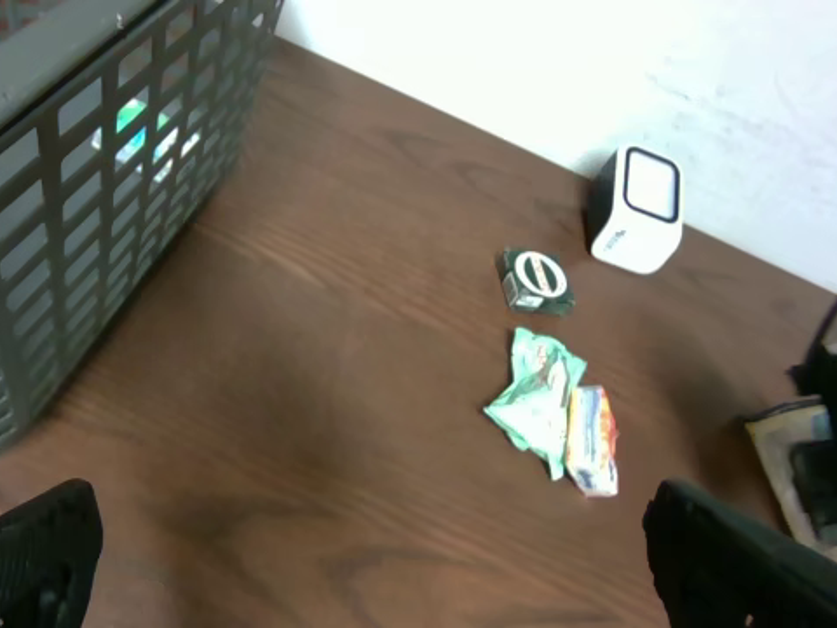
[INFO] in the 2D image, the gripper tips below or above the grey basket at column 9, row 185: below
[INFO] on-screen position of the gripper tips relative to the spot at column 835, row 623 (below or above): above
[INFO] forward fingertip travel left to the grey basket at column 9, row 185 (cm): 10.8
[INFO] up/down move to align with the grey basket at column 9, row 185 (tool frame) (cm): up 3.1
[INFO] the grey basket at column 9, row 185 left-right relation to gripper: left
